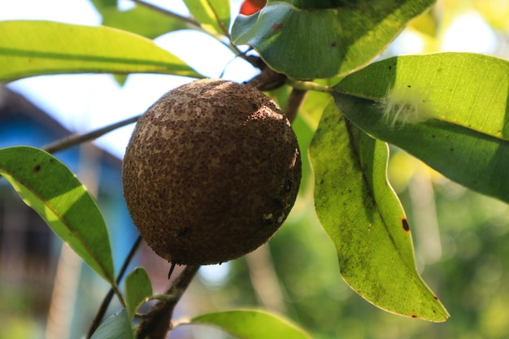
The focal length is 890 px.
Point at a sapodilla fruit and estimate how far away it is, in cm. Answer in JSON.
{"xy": [210, 171], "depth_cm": 30.8}
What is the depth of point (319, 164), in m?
0.355
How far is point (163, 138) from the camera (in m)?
0.317
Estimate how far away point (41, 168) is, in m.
0.350
